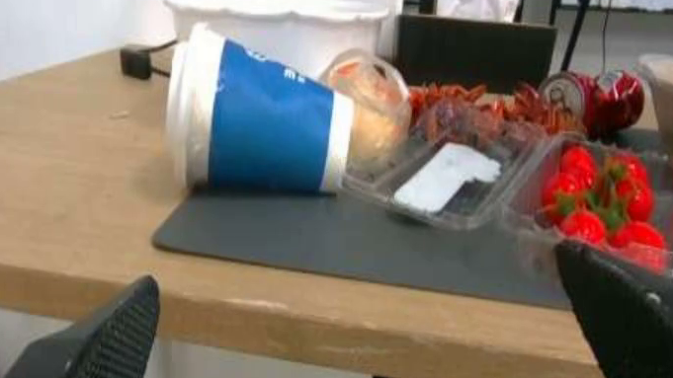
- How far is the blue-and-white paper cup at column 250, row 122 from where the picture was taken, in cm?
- ~30.6 cm
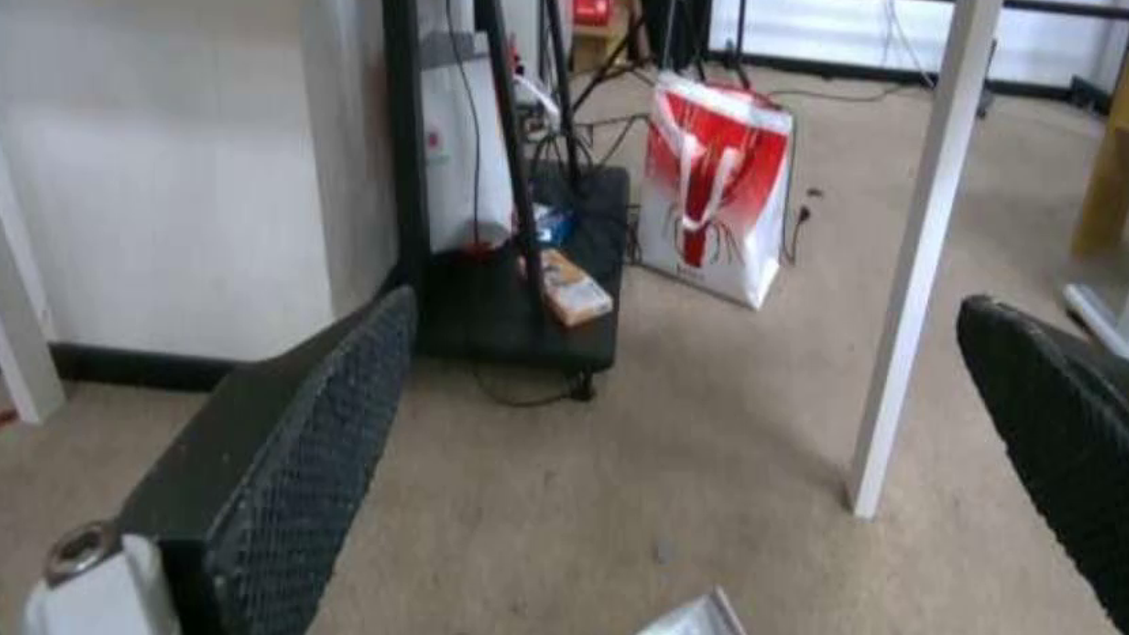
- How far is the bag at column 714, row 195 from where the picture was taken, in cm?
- ~126.4 cm
